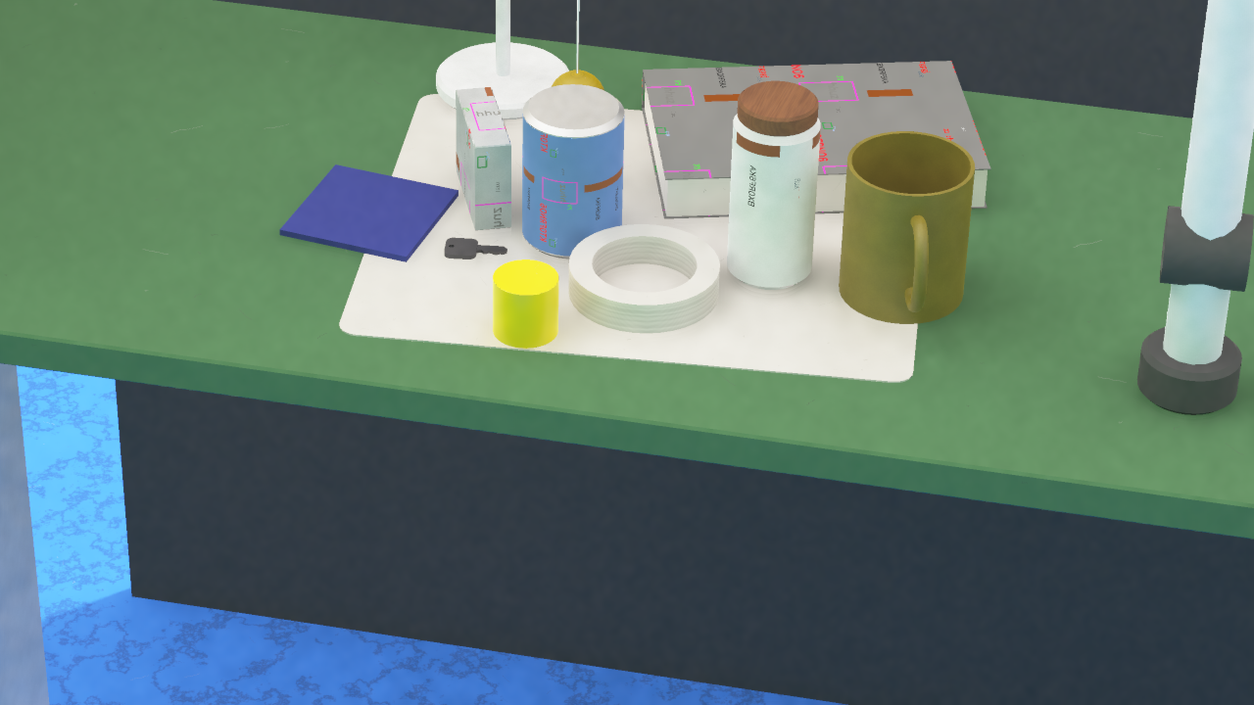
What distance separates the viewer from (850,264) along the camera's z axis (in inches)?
93.72

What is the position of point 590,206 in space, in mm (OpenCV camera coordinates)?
(-27, -107, 2415)

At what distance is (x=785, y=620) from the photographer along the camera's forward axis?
3.387 metres

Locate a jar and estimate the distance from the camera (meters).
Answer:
(773, 185), 2.358 meters

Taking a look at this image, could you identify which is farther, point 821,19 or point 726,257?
point 821,19

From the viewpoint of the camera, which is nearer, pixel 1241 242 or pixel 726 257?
pixel 1241 242

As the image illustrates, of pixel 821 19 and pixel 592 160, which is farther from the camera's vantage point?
pixel 821 19

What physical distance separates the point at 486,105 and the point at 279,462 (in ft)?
3.302

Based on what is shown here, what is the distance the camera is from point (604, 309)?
7.747 ft

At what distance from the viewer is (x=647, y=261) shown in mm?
2438

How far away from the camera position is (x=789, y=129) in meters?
2.336

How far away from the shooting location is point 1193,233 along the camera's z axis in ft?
7.324

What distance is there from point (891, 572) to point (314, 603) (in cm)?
62.2

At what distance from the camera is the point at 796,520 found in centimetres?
331.5

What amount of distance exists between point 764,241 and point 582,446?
0.963 metres

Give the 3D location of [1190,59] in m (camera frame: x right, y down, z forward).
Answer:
(0.500, -0.260, 2.946)

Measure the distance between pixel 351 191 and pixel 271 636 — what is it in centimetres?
109.4

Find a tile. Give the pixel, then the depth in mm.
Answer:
(369, 212), 2481 mm

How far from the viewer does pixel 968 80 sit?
9.856 feet
